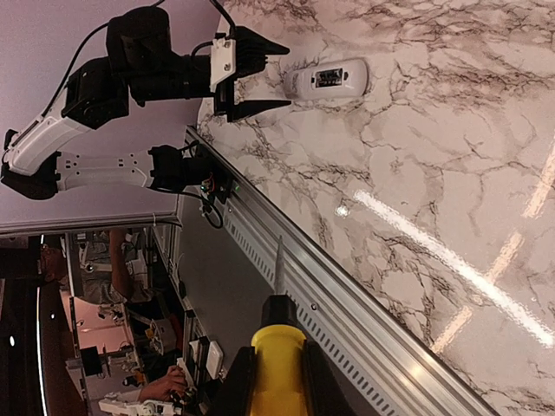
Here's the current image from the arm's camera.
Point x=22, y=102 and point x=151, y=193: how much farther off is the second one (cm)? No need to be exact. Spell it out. thirty-three centimetres
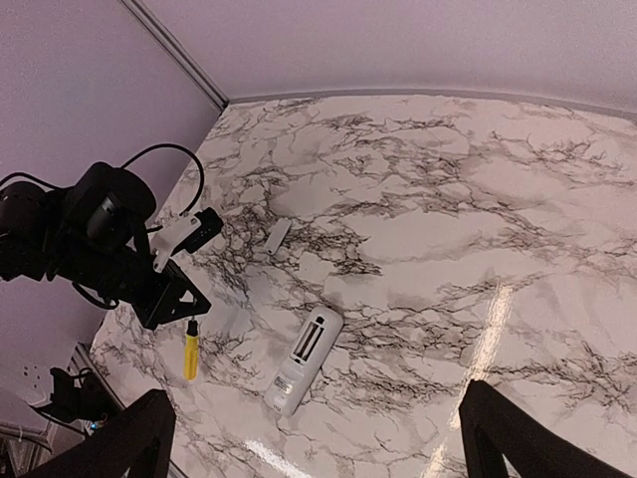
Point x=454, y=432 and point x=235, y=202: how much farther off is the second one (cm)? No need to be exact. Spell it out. thirty-two centimetres
